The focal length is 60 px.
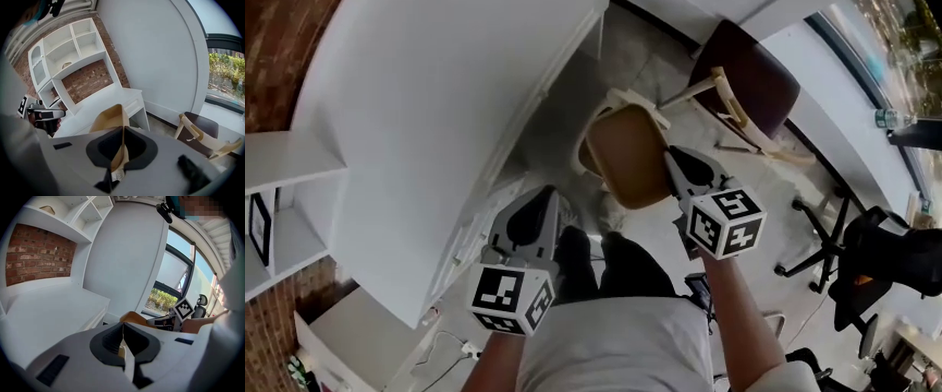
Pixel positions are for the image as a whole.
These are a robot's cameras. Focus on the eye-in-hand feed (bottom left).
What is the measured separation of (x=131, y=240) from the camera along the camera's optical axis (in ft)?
2.180

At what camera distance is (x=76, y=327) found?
190 millimetres

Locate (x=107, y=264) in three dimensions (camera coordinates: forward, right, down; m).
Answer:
(0.803, -0.219, -0.432)

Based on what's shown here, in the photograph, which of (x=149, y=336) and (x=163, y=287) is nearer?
(x=149, y=336)

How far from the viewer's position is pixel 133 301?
887mm

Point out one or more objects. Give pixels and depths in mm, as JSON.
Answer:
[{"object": "container", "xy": [133, 317], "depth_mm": 277}]

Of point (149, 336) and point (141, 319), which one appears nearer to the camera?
point (149, 336)

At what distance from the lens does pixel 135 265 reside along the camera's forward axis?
759 millimetres

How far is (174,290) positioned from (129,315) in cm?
121.1

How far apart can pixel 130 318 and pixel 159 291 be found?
117.8 centimetres

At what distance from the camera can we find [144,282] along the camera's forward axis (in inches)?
31.55

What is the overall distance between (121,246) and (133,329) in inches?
38.05

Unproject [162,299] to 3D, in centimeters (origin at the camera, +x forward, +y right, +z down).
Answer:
(117.9, 91.8, 15.1)

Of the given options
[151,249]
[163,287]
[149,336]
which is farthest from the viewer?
[163,287]

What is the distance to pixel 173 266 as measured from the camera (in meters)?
0.969

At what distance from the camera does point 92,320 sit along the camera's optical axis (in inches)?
12.00

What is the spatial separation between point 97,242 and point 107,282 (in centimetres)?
72.6

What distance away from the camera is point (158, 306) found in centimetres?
123.7
